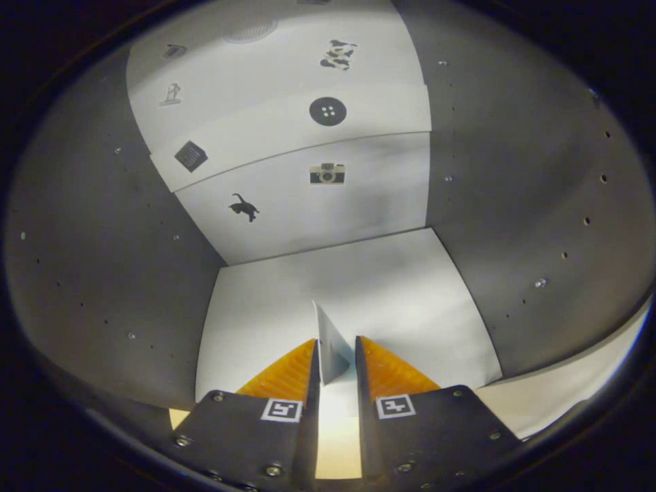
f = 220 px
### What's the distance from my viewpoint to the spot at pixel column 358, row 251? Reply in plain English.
294mm, roughly.

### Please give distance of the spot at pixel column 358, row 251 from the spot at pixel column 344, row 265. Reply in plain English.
About 32mm, straight-line.

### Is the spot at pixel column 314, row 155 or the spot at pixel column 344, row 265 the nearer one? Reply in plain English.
That's the spot at pixel column 314, row 155.

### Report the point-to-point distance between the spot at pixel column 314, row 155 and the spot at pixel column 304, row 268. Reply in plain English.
Approximately 161mm.

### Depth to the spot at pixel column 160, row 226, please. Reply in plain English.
It's about 215mm away.

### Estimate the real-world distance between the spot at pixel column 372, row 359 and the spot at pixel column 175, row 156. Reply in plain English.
About 312mm.

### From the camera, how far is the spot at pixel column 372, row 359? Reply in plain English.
Around 114mm.

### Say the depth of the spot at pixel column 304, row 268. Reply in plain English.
Roughly 288mm.

